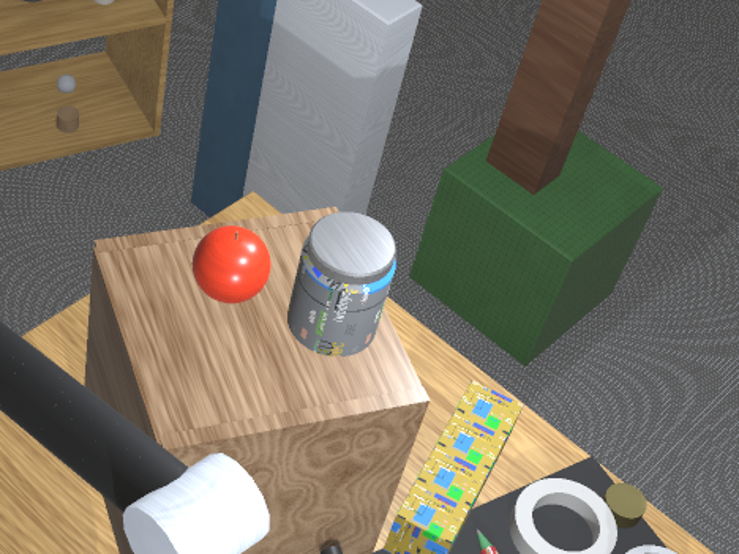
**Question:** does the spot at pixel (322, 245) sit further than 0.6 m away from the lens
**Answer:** Yes.

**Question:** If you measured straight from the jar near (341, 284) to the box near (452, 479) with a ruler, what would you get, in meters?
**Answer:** 0.37 m.

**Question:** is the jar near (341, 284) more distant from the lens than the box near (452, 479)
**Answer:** No.

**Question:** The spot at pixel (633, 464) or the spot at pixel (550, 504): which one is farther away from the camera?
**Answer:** The spot at pixel (633, 464).

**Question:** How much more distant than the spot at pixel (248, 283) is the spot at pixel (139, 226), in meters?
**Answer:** 1.66 m.

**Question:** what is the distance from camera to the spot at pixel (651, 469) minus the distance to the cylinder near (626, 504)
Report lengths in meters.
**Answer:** 1.18 m.

